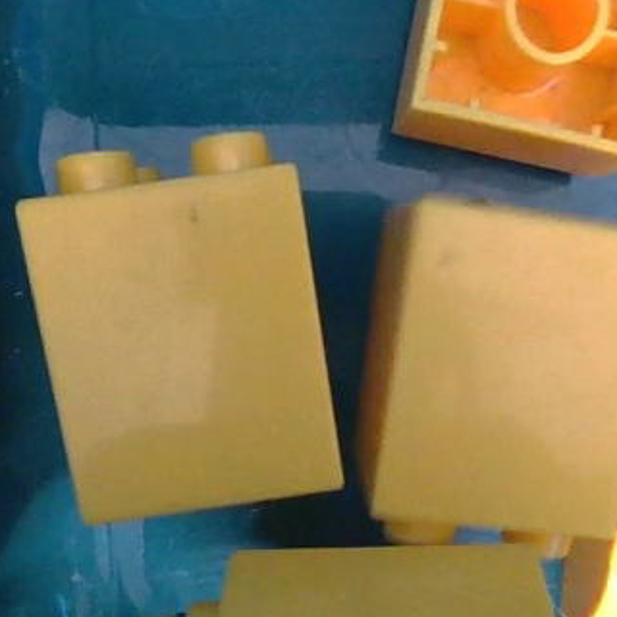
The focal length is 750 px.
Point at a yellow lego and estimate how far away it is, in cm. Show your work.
Position in the image: (170, 284)
Edge pixels: (44, 345), (315, 305)
Size in pixels = √((315 − 44)² + (345 − 305)²) = 274 px
Physical size ≈ 3.1 cm
Distance from the camera = focal length × physical size / size in pixels = 750 × 3.1 / 274 = 8.5 cm
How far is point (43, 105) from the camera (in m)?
0.108
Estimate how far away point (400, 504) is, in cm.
9.1
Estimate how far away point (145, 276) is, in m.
0.084
